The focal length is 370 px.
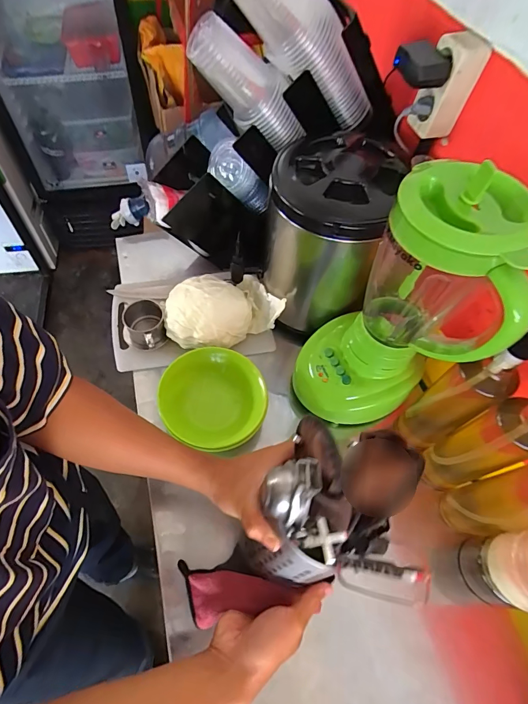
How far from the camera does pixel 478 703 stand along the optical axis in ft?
1.750

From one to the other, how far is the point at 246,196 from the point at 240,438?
44.2 centimetres

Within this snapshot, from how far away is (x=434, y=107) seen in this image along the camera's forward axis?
547 mm

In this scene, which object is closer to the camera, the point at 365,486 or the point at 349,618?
the point at 365,486

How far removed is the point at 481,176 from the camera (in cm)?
38.3

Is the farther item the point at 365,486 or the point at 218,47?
the point at 218,47

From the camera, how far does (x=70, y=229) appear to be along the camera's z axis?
5.391ft

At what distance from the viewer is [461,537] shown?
0.573 meters

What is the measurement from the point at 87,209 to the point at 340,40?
4.625 ft

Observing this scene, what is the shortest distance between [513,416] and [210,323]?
43.6 centimetres

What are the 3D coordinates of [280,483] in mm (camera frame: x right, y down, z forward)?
(12, 126, 349)

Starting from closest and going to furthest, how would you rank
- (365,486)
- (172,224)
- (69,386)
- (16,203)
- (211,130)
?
(365,486) → (69,386) → (172,224) → (211,130) → (16,203)

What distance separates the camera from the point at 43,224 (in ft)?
5.405

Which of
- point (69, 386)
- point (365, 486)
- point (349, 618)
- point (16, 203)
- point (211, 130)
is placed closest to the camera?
point (365, 486)

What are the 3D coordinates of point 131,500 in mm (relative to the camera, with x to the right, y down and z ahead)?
(-499, 550, 1287)

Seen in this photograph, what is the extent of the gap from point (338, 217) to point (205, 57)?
0.920 feet

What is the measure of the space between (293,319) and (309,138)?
0.972ft

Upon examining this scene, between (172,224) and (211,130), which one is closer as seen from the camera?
(172,224)

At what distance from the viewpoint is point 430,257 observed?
38.4 centimetres

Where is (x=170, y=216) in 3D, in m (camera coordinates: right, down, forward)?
(-0.172, -0.239, 0.648)

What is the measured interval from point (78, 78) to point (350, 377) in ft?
4.970

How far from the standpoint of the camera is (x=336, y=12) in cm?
53.8

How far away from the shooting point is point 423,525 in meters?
0.638
